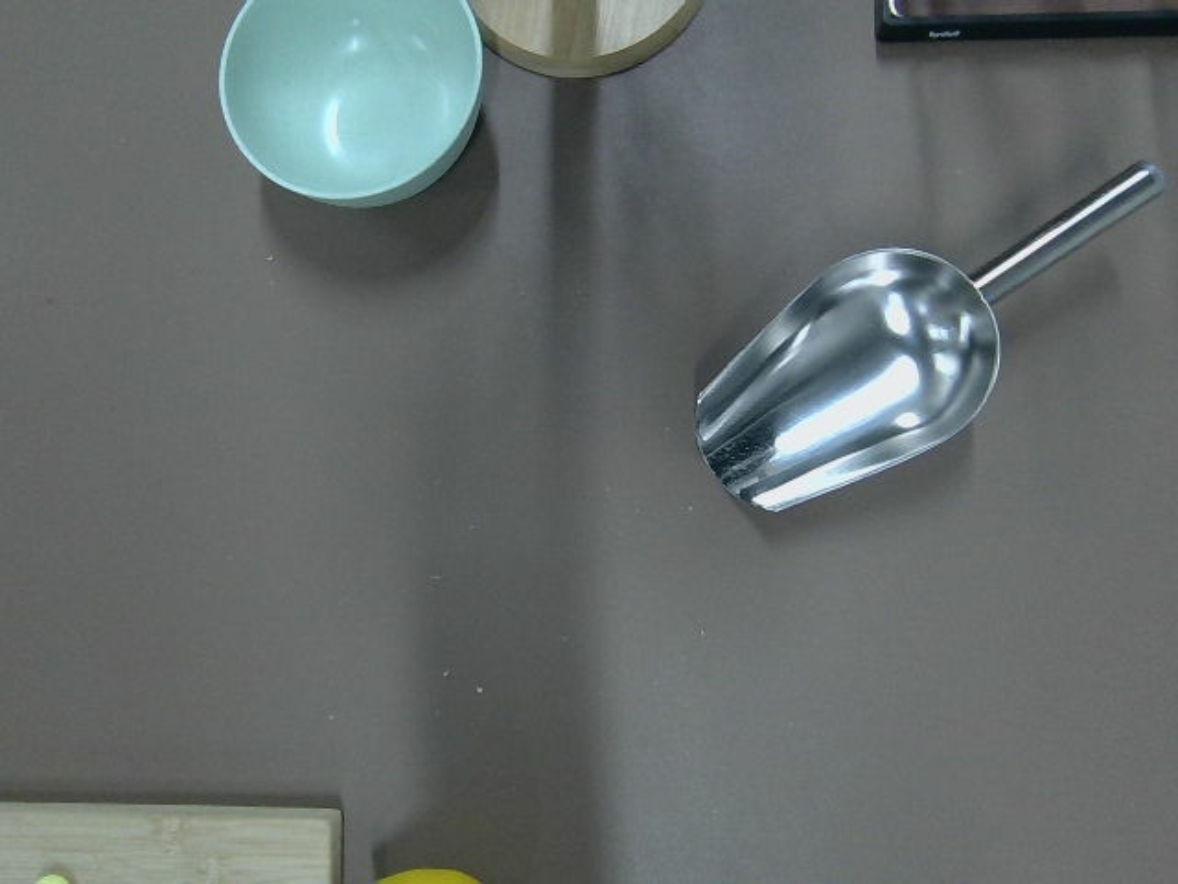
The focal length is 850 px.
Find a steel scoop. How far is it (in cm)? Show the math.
Position in the image: (854, 380)
Opposite edges: (897, 247), (979, 410)
Size in pixels = √((979 - 897)² + (410 - 247)²) = 182 px
Real size ≈ 8.7 cm
Depth = focal length × real size / size in pixels = 850 × 8.7 / 182 = 40.6 cm
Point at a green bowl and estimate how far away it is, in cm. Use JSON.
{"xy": [348, 93], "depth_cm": 47.2}
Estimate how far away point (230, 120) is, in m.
0.427
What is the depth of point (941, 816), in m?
0.412
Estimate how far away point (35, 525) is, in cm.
47.1
